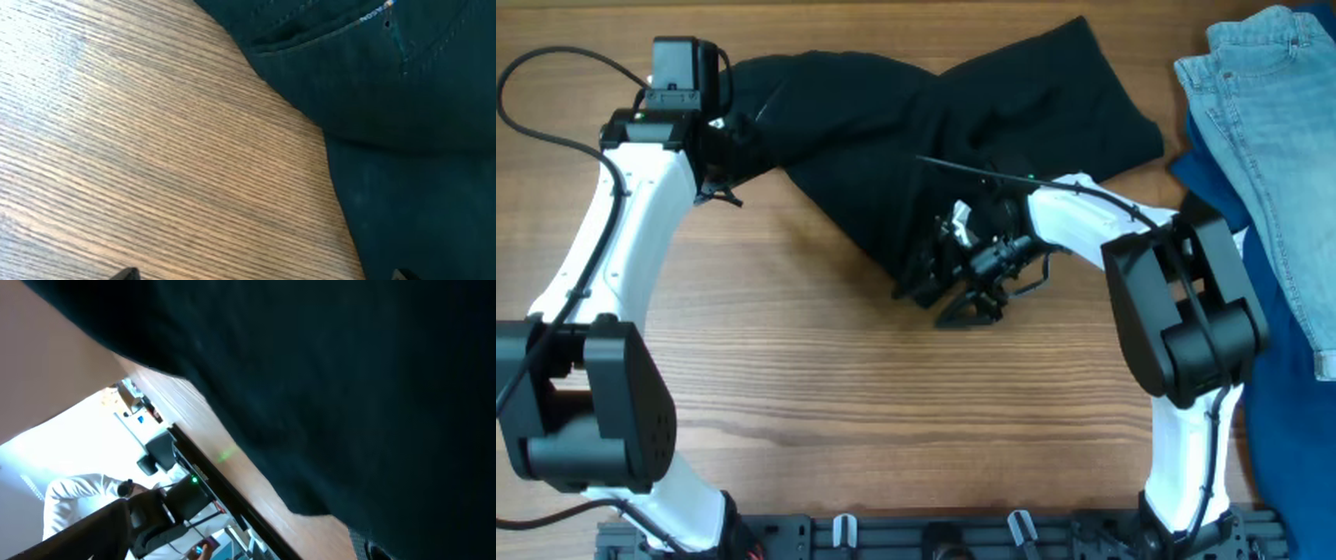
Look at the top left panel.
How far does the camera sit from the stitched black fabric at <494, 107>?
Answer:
15.6 cm
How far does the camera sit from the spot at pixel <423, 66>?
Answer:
14.6 cm
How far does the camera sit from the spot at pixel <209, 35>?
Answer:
20.6 cm
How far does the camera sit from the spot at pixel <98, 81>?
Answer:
20.1 cm
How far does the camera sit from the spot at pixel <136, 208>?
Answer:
20.5 cm
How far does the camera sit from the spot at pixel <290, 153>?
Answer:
21.4 cm
